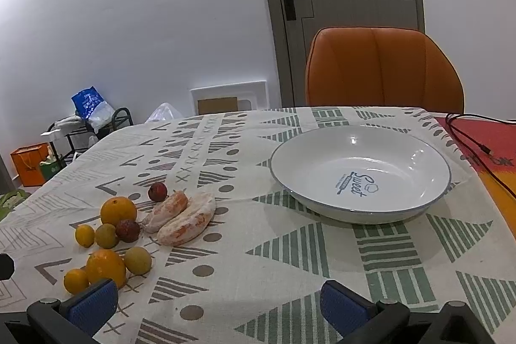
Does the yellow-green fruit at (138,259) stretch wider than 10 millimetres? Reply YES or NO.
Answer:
YES
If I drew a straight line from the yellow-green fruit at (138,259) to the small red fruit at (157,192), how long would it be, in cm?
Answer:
12.5 centimetres
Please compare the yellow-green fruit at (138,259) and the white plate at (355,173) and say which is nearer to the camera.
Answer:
the yellow-green fruit
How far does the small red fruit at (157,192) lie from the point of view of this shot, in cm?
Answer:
38.8 centimetres
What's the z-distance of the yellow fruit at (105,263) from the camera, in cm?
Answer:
26.5 centimetres
